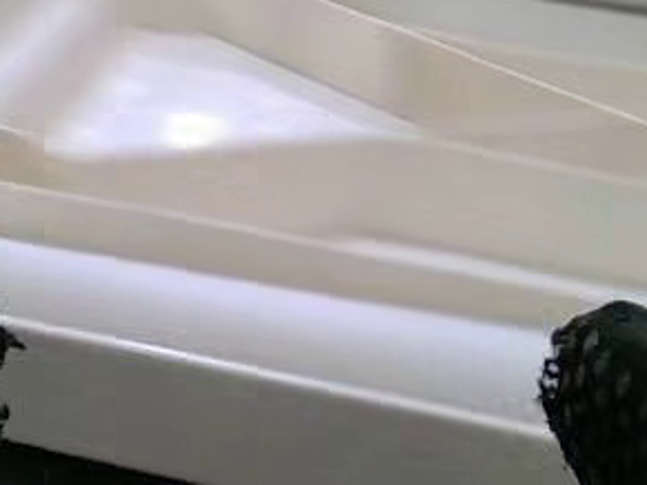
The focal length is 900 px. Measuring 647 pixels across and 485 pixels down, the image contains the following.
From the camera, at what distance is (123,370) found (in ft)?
0.547

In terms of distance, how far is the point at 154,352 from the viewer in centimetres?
16.4

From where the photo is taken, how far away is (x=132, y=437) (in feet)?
0.580

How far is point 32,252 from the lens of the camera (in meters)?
0.199

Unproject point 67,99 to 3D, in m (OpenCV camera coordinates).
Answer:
(-0.095, -0.053, 0.325)

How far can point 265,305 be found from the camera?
19.8 centimetres

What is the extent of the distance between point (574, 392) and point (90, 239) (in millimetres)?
140

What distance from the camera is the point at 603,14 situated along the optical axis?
385 millimetres

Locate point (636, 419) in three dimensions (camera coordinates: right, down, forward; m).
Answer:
(0.028, 0.016, 0.085)

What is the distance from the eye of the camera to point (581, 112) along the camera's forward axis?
0.314 metres

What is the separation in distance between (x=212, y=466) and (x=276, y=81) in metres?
0.212

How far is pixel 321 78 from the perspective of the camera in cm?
36.2

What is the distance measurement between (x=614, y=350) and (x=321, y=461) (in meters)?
0.094

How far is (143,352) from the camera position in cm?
16.4

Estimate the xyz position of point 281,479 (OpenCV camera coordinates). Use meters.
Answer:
(-0.009, 0.048, 0.179)
